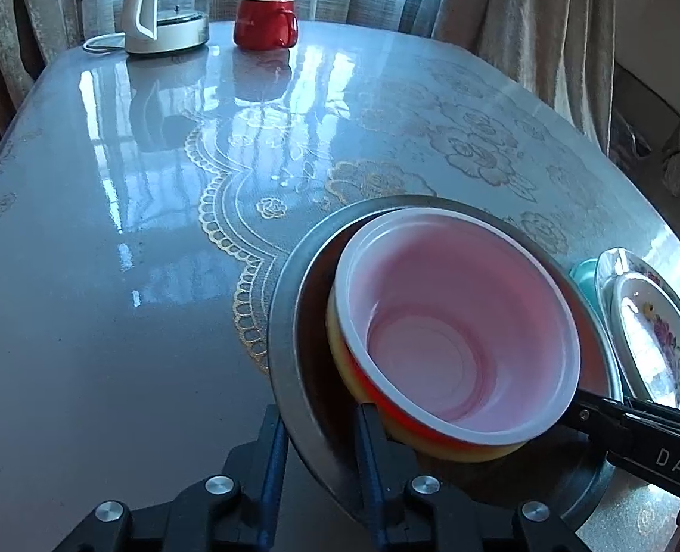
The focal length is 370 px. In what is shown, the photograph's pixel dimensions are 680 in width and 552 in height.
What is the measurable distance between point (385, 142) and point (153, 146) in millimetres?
215

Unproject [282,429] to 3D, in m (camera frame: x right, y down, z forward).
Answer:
(-0.018, 0.047, 0.106)

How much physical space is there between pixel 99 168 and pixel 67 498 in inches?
9.75

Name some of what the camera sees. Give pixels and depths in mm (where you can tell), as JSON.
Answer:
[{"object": "red mug", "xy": [261, 22], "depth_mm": 429}, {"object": "yellow bowl", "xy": [459, 452], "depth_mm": 113}, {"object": "glass kettle", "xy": [163, 3]}, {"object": "large steel bowl", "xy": [286, 319], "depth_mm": 131}]

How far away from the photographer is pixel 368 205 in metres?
0.185

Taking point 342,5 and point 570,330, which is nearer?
point 570,330

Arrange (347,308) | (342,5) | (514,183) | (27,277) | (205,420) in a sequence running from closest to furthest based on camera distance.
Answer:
(347,308), (205,420), (27,277), (514,183), (342,5)

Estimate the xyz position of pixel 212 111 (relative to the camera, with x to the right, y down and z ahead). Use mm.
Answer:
(-123, -168, 324)

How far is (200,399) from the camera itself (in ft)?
0.516

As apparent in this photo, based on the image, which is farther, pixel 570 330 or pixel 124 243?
pixel 124 243

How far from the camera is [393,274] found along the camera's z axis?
176 millimetres

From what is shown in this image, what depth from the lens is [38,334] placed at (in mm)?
153

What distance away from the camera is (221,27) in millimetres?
548

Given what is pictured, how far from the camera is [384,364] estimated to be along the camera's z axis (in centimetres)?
17.6

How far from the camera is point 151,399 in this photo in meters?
0.151

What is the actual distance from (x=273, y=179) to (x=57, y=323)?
0.181 m

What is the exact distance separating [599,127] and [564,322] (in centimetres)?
169.7

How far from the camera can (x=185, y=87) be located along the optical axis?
1.167 ft
